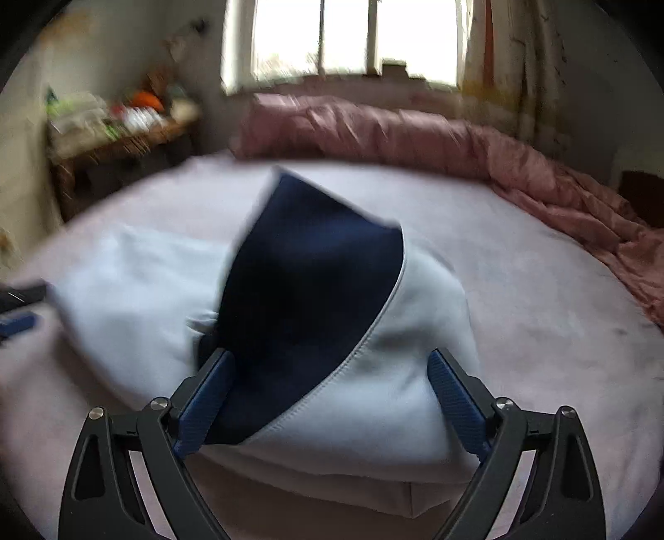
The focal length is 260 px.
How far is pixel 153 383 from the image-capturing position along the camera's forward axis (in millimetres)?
114

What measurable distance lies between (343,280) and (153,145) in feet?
4.501

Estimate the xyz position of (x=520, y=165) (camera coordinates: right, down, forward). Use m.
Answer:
(0.596, -0.362, 0.576)

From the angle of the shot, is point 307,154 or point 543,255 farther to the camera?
point 307,154

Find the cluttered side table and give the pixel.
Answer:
(116,129)

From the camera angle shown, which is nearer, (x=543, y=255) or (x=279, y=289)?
(x=279, y=289)

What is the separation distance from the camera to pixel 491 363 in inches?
7.21

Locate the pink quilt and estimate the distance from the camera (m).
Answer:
(415,133), 0.711 m

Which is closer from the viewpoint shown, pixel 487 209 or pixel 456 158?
pixel 487 209

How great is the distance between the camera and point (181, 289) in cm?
18.2

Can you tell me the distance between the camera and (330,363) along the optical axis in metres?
0.108

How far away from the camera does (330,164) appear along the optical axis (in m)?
0.743

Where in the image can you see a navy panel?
(316, 270)

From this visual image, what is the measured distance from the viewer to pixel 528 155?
1.892ft

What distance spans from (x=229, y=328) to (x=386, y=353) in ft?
0.259

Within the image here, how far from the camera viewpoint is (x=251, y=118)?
0.738m

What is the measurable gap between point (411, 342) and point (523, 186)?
0.772 m

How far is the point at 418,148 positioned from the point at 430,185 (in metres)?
0.201

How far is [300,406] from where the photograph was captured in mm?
96

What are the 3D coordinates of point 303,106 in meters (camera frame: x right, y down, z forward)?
(-0.103, -0.639, 0.776)
